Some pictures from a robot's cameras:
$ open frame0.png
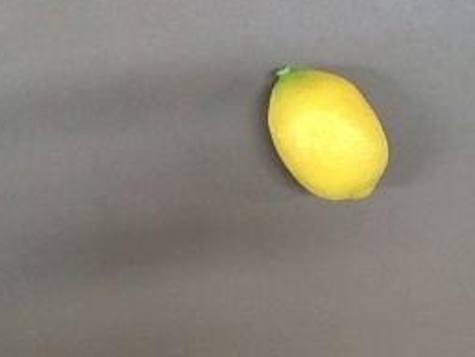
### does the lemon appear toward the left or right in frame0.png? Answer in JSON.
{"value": "right"}

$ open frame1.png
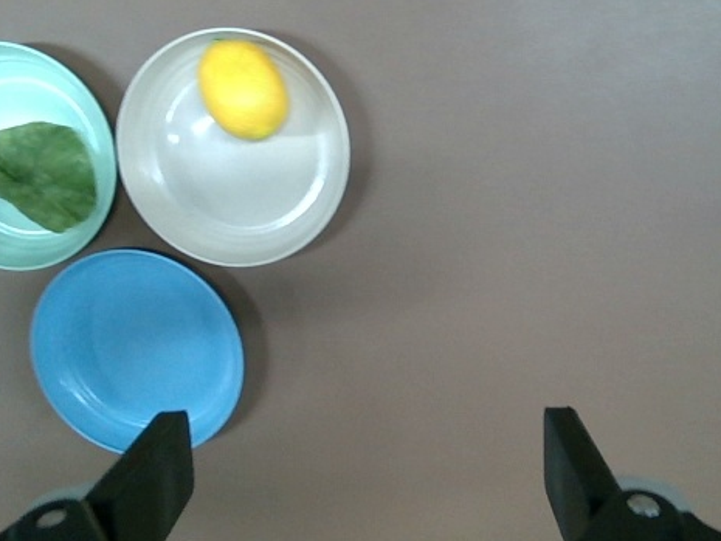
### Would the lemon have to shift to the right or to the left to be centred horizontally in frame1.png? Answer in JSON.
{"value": "right"}

